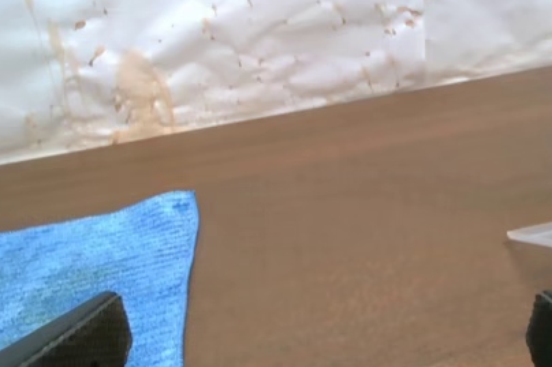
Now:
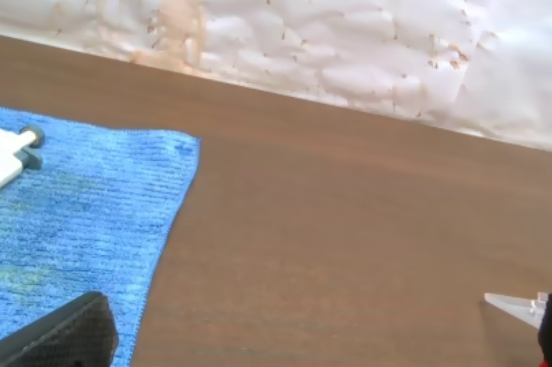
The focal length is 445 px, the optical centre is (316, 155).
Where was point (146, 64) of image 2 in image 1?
[128, 140]
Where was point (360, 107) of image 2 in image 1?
[338, 99]
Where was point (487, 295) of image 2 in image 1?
[509, 233]
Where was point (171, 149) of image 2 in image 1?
[169, 210]
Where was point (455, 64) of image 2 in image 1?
[411, 23]
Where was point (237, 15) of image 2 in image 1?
[190, 62]
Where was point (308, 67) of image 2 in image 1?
[274, 82]
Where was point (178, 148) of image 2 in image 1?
[175, 206]
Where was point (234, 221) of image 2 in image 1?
[246, 255]
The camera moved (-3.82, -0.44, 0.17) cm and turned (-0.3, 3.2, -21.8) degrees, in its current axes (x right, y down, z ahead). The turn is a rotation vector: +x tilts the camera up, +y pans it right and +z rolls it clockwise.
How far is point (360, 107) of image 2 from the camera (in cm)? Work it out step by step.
Same point in image 1: (338, 99)
Lens distortion: small
With the camera's turn undone = (338, 99) rotated by (0.3, -3.2, 21.8) degrees = (333, 104)
Parallax in x = 333 - 360 = -27 px
Pixels from centre = 333 - 316 = 17 px
Depth = (focal length · move right - pixels from centre · move ahead) / parallax = (445 · (-3.82) - 17 · 0.17) / (-27) = (-1699.9 - 2.89) / (-27) = -1702.79 / (-27) = 63.1 cm
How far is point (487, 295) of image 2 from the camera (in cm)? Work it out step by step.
Same point in image 1: (509, 233)
Lens distortion: small
With the camera's turn undone = (509, 233) rotated by (0.3, -3.2, 21.8) degrees = (439, 289)
Parallax in x = 439 - 487 = -48 px
Pixels from centre = 439 - 316 = 123 px
Depth = (focal length · move right - pixels from centre · move ahead) / parallax = (445 · (-3.82) - 123 · 0.17) / (-48) = (-1699.9 - 20.91) / (-48) = -1720.81 / (-48) = 35.9 cm
